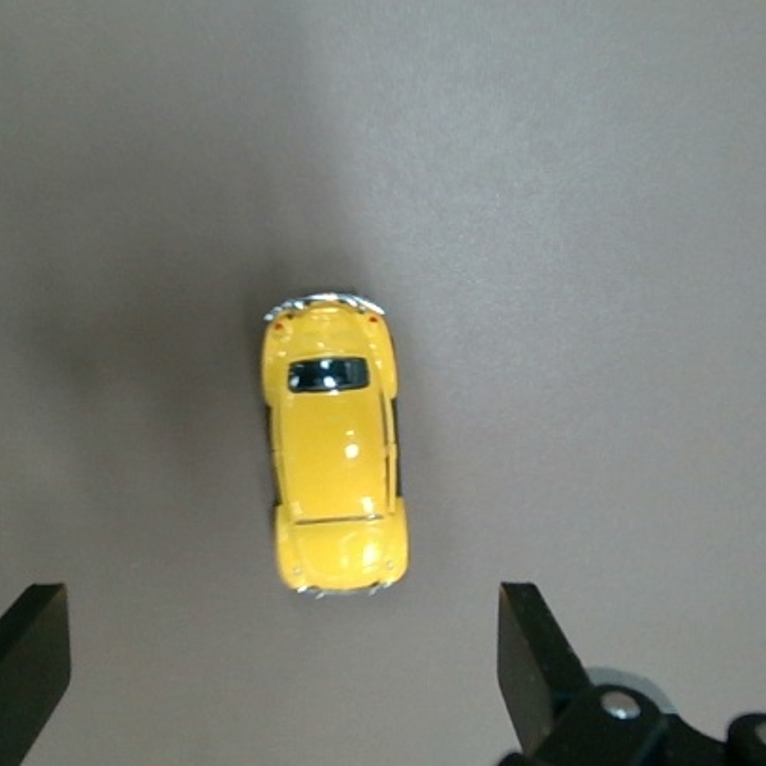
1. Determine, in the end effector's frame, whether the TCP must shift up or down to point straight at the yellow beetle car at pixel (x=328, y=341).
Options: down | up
up
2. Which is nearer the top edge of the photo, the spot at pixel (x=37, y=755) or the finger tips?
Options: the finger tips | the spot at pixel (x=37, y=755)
the finger tips
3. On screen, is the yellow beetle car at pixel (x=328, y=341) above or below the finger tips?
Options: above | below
above
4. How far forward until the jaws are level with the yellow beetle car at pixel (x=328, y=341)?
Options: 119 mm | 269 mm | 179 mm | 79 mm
79 mm
